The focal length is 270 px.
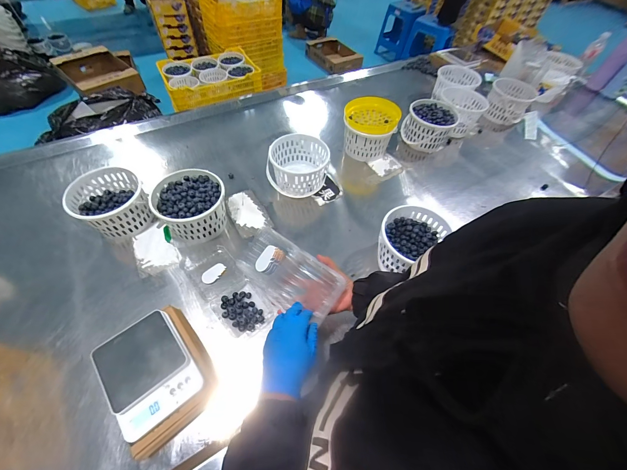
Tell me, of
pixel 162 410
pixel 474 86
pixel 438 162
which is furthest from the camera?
pixel 474 86

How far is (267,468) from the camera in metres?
0.277

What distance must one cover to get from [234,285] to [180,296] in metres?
0.130

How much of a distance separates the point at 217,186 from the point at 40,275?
49.3cm

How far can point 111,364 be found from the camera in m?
0.494

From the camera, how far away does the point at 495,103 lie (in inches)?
47.47

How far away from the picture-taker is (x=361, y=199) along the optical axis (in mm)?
892

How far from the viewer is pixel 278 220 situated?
0.797m

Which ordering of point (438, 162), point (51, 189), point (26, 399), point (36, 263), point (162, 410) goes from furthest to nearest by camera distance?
point (438, 162), point (51, 189), point (36, 263), point (26, 399), point (162, 410)

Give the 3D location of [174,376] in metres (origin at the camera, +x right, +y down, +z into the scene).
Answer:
(-0.258, 0.263, 0.507)

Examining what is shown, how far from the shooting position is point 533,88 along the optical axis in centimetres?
131.3

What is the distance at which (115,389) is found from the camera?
47.9 centimetres

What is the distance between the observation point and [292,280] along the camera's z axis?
1.864 feet

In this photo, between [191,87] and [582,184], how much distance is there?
6.928 ft

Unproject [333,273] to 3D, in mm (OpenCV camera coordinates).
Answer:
(36, 69, 496)

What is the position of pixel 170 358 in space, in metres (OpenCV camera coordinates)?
(-0.267, 0.231, 0.509)

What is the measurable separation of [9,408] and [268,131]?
3.406ft

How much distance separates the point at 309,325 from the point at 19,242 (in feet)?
2.897

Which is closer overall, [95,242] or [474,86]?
[95,242]

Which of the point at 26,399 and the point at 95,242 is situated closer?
the point at 26,399

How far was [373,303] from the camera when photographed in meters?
0.308

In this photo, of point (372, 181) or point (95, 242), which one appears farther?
point (372, 181)

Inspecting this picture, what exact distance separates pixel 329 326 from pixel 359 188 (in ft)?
1.621
